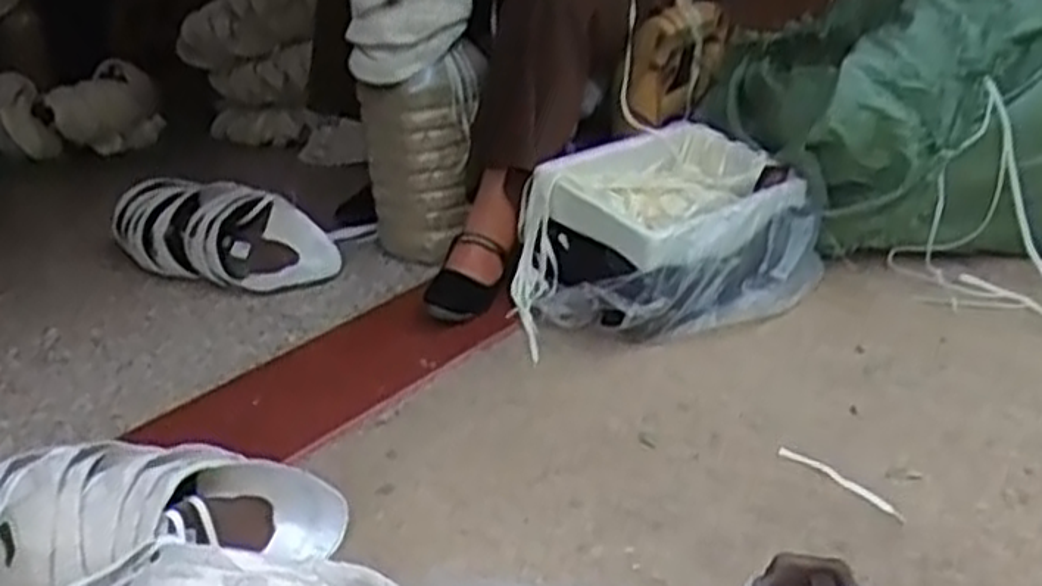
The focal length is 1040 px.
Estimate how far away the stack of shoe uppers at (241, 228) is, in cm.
163.9
